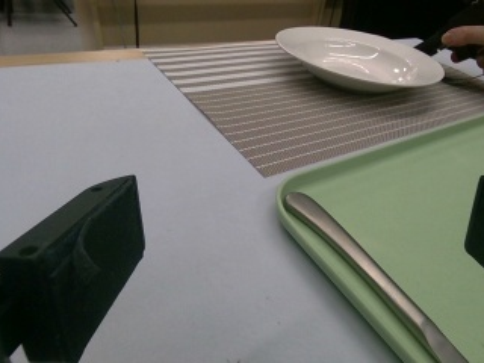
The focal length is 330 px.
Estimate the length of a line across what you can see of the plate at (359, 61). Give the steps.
True size ≈ 19.3 cm
Edge pixels: (280, 45), (442, 78)
Size in the image = √((442 − 280)² + (78 − 45)²) = 165 px
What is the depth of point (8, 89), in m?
0.297
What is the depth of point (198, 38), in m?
1.596
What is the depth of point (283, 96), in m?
0.363
